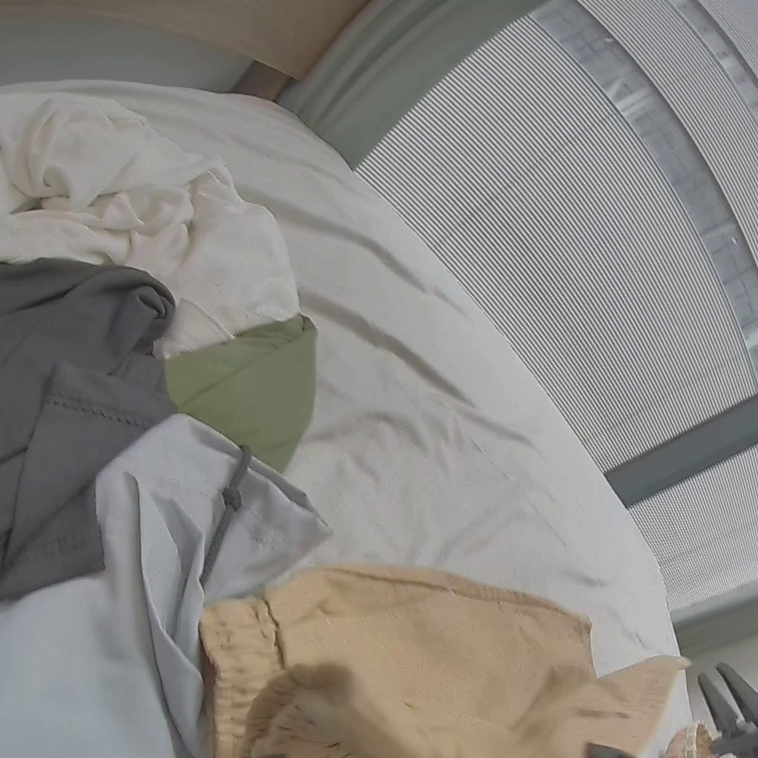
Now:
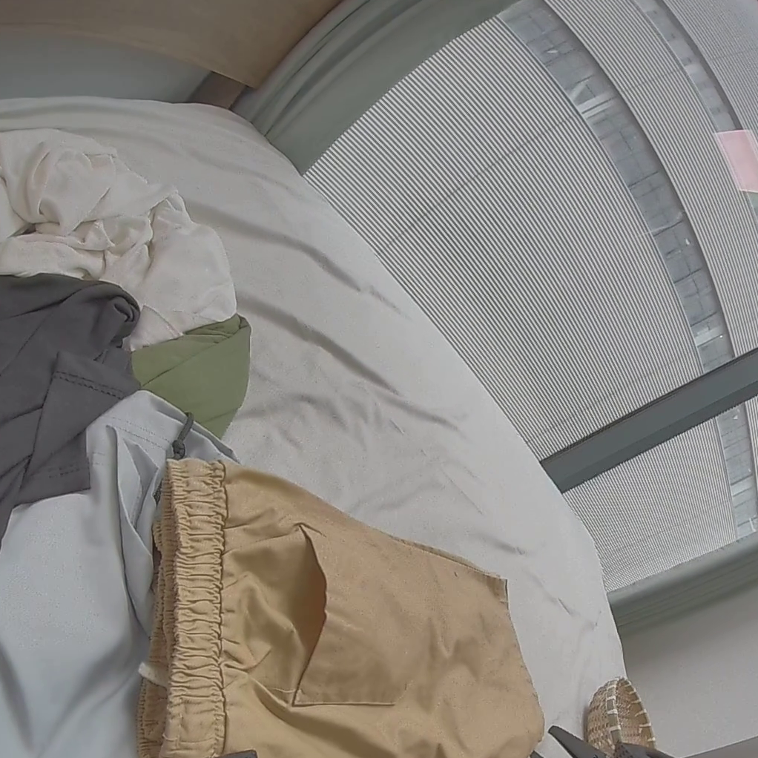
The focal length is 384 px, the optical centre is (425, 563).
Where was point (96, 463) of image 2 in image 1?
[110, 532]
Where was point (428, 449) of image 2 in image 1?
[511, 473]
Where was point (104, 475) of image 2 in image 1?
[123, 550]
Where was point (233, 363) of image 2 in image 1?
[296, 374]
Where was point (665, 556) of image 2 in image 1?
[729, 576]
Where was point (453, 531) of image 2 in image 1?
[541, 569]
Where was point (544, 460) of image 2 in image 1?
[608, 473]
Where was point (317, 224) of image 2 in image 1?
[377, 220]
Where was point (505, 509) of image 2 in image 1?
[584, 535]
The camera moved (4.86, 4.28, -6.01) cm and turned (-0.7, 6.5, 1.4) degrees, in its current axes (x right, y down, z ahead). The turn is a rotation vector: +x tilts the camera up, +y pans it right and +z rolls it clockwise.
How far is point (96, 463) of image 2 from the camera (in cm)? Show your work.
Same point in image 1: (110, 532)
Lens distortion: too large to triangulate
Depth ~ 15.9 cm
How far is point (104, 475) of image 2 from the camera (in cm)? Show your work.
Same point in image 1: (123, 550)
Lens distortion: too large to triangulate
Depth ~ 16.1 cm
